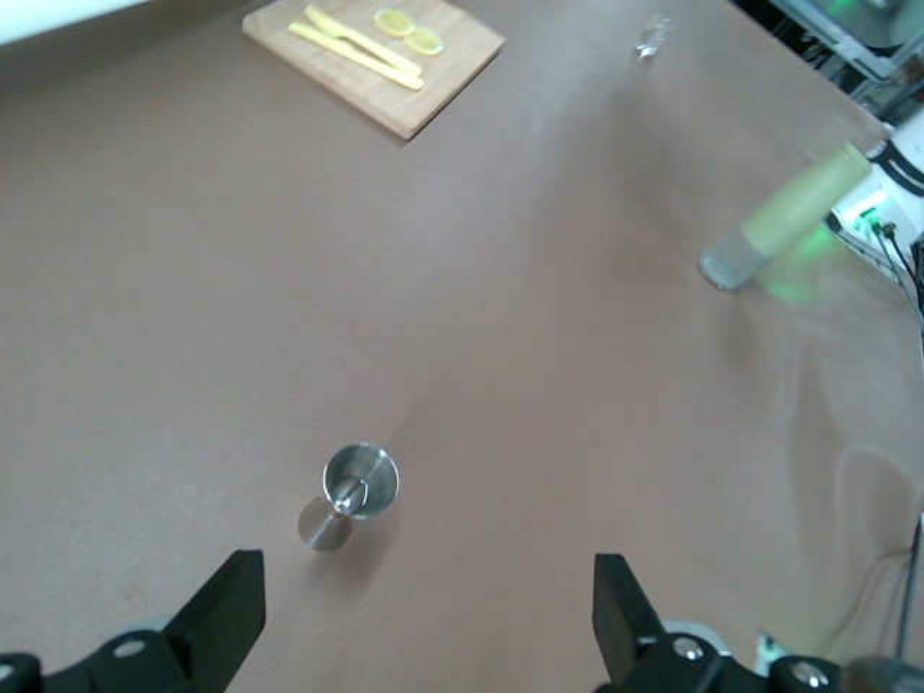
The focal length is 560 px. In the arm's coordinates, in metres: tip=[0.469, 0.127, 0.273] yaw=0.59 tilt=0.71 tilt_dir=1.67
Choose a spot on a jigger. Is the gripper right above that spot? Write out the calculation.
Jigger: pixel (361, 475)
Where the gripper would land: (304, 630)
Offset right in the picture ~ 0.012 m
Offset up in the picture ~ 0.084 m
Picture right, in the arm's axes = (cos(yaw), sin(yaw)) = (cos(0.59), sin(0.59)) = (0.831, 0.556)
Picture up, in the arm's axes = (-sin(yaw), cos(yaw)) = (-0.556, 0.831)
Move = offset right * picture right + offset up * picture up = 0.012 * (0.831, 0.556) + 0.084 * (-0.556, 0.831) = (-0.037, 0.076) m
New position = tip + move = (0.469, 0.127) + (-0.037, 0.076) = (0.432, 0.203) m
Length of the move = sqrt((-0.037)**2 + 0.076**2) = 0.085 m
Lined up (within 0.02 m)? 0.085 >= 0.02, so no
